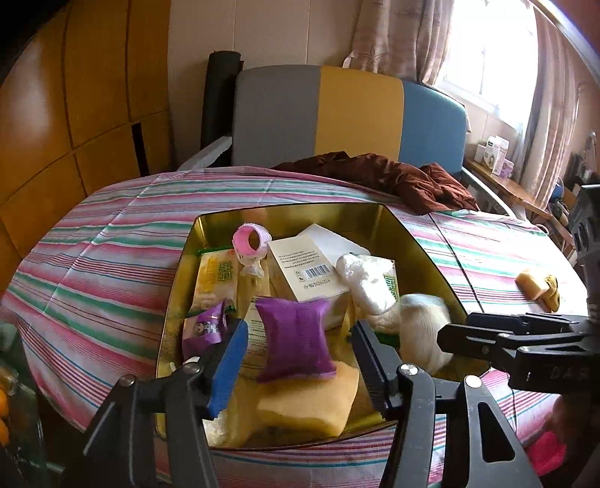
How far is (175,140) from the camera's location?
113.9 cm

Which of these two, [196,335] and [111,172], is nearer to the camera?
[196,335]

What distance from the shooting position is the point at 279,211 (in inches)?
12.68

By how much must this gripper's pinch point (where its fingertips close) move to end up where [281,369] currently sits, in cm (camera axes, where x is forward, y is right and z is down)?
(2.1, -1.2, 4.2)

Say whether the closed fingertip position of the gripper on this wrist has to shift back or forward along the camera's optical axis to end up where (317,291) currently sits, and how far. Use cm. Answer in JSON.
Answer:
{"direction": "forward", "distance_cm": 6.9}

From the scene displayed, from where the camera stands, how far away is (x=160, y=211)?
0.400m

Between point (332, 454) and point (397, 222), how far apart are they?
0.288 m

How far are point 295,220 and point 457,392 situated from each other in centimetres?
30.1

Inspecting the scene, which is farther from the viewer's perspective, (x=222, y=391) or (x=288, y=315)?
(x=288, y=315)

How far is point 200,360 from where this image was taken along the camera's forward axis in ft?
0.263

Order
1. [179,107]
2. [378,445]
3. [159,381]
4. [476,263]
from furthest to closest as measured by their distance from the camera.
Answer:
[179,107] > [476,263] > [378,445] > [159,381]

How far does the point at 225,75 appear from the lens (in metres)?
0.796

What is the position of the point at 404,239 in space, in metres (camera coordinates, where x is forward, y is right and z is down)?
(0.286, 0.142, -0.030)

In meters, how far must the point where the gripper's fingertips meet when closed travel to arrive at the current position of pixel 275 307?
0.034

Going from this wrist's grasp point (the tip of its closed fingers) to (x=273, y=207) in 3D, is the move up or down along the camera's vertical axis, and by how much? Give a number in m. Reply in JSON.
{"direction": "up", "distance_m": 0.111}

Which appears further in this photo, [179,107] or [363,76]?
[179,107]

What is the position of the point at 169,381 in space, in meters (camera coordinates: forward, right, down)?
(0.065, -0.046, 0.042)

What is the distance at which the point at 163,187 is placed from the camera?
0.484 metres

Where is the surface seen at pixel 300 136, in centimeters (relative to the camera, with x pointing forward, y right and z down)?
(88.9, 1.0, -54.1)

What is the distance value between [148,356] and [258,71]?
1103 mm

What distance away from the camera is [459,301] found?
0.193m

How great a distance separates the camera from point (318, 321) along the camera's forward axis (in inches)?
6.09

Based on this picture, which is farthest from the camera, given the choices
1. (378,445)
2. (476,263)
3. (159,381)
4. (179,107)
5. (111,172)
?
(179,107)

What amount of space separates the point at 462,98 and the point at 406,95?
586 millimetres

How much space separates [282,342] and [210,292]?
0.121 m

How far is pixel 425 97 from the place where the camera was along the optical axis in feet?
2.443

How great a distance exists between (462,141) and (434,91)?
0.290 metres
